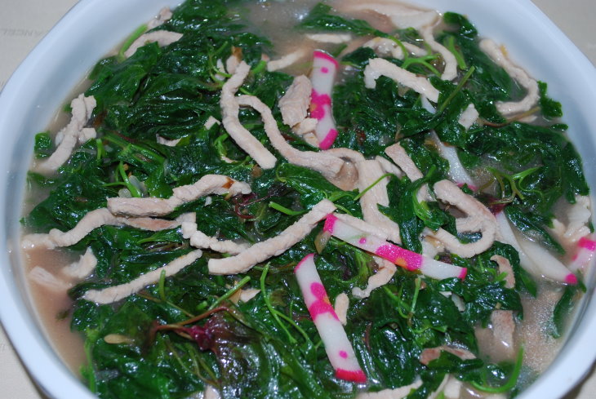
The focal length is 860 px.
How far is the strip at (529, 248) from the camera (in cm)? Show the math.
Endpoints: (495, 215), (575, 284)
Actual size ~ 4.5 cm
Apparent size = sqrt((575 - 495)**2 + (284 - 215)**2) = 106 px
Depth = focal length * actual size / apparent size = 860 * 4.5 / 106 = 36.5 cm
